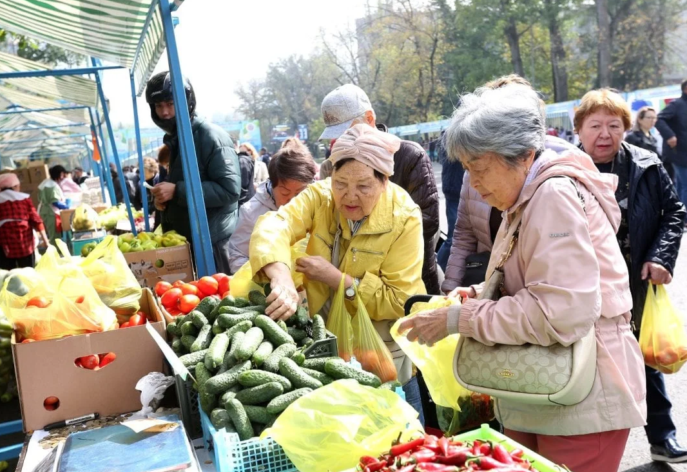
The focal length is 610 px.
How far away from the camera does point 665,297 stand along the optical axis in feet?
10.2

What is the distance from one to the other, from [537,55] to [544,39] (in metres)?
1.23

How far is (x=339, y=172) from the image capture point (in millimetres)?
2715

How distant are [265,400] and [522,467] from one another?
823 millimetres

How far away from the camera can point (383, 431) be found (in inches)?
65.9

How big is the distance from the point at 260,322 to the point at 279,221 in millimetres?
659

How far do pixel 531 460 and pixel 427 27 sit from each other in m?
36.9

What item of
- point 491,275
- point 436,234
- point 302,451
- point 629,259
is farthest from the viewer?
point 436,234

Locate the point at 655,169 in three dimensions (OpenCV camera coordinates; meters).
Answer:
(1.67, -0.36, 3.31)

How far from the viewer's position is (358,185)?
8.81ft

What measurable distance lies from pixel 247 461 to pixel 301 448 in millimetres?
190

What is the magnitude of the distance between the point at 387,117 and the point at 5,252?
2564cm

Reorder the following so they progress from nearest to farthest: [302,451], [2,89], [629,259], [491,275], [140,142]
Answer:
[302,451] → [491,275] → [629,259] → [140,142] → [2,89]

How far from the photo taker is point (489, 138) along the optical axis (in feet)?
6.21

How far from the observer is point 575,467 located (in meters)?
1.97

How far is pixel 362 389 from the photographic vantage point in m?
1.81

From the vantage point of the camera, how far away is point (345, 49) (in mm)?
34682

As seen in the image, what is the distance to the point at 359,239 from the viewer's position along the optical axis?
9.23 ft

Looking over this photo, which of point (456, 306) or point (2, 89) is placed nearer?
point (456, 306)

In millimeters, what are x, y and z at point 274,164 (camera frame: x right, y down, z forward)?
(-448, -466, 3979)

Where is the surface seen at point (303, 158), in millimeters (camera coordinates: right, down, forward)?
(-260, -510, 3996)

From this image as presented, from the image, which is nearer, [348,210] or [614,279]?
[614,279]

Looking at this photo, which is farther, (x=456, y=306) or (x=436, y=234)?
(x=436, y=234)
